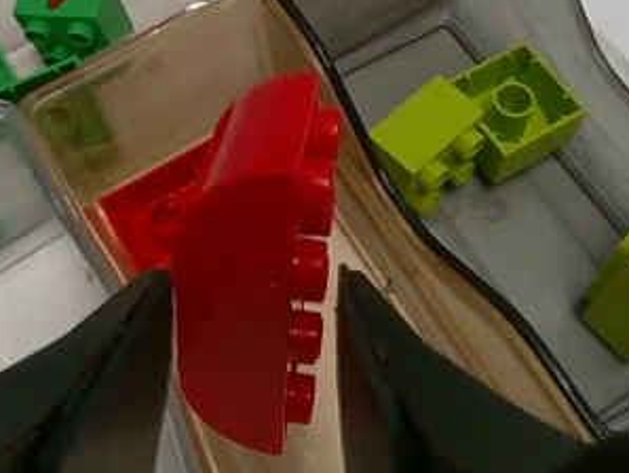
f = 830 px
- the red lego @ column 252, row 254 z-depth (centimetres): 13.2
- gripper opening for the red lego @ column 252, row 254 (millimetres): 27
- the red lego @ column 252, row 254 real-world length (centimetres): 6.6
